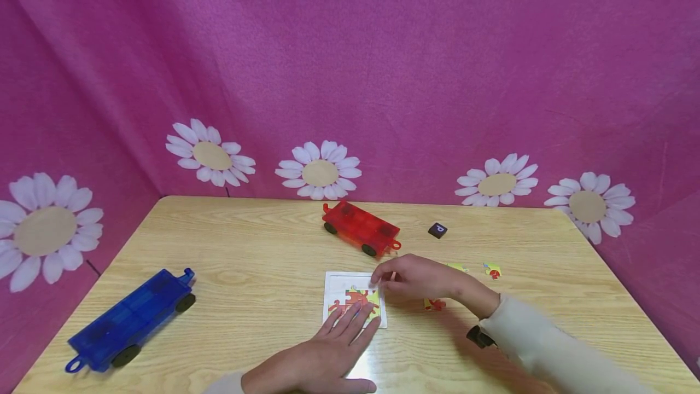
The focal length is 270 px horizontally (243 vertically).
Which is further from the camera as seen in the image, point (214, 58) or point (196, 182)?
point (196, 182)

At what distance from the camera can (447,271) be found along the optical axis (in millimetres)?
402

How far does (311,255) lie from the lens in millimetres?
555

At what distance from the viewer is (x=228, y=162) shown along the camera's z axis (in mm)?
581

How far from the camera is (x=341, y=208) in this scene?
60.8 cm

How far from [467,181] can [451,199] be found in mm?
69

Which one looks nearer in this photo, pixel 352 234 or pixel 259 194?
pixel 352 234

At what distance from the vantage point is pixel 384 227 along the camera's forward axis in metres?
0.571

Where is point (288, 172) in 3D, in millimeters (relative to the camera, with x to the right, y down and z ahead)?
(-122, -58, 586)

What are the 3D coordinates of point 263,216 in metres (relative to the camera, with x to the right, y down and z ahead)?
(-0.189, 0.049, 0.632)

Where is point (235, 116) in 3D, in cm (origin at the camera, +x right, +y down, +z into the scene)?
(-18.7, -15.2, 46.6)

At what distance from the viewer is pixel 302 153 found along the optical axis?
557 millimetres

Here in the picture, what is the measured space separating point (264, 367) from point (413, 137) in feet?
1.562

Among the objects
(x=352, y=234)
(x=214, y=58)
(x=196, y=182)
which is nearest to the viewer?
(x=214, y=58)

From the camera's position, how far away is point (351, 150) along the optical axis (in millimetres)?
559

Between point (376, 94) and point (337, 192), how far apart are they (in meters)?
0.269

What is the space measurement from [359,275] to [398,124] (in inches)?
12.77

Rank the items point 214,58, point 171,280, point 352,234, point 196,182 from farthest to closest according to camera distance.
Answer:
1. point 196,182
2. point 352,234
3. point 171,280
4. point 214,58

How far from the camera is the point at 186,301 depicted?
0.466 m

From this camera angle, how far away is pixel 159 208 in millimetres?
633

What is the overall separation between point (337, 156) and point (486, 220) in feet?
1.267

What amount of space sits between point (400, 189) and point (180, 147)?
1.583 ft
